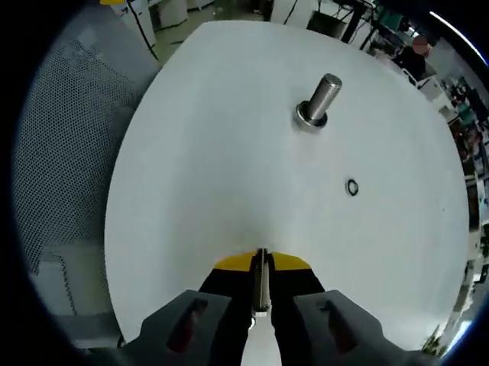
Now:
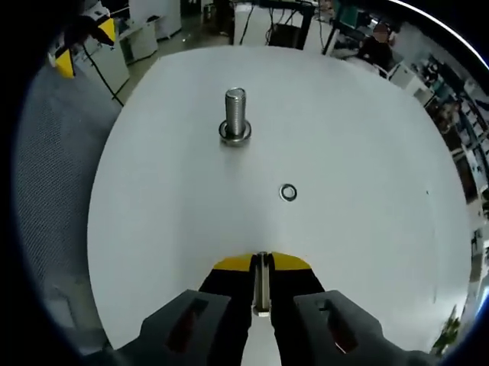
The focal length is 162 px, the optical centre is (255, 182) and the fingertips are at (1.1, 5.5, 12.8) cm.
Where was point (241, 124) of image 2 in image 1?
[322, 110]
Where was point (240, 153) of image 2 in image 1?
[311, 139]
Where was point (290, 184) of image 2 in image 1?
[352, 179]
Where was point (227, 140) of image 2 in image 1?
[303, 123]
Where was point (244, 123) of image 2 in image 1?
[322, 109]
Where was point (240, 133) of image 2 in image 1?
[318, 118]
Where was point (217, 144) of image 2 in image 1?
[286, 124]
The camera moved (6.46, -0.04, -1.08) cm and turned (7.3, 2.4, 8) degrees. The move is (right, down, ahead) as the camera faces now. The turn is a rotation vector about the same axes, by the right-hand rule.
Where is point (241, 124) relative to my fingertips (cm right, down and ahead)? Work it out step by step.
Match in image 1: (322, 110)
Lens distortion: too large to triangulate
Depth ≈ 15.9 cm
Right of the camera ≈ -1.5 cm
Down from the camera ≈ -6.0 cm
From the fingertips = (right, down, depth) - fingertips = (-1.5, -6.0, 15.9) - (1.1, 5.5, 12.8) = (-2.6, -11.5, 3.1) cm
Would closing now pinch that exact spot? no
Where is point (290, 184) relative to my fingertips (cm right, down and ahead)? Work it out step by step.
Match in image 1: (352, 179)
Lens distortion: too large to triangulate
Depth ≈ 17.0 cm
Right of the camera = (x - centre x) × depth / focal length = (290 - 255) × 17.0 / 162 = 3.7 cm
Down from the camera = (y - centre y) × depth / focal length = (184 - 182) × 17.0 / 162 = 0.2 cm
From the fingertips = (right, down, depth) - fingertips = (3.7, 0.2, 17.0) - (1.1, 5.5, 12.8) = (2.6, -5.3, 4.2) cm
Would closing now pinch that exact spot? no
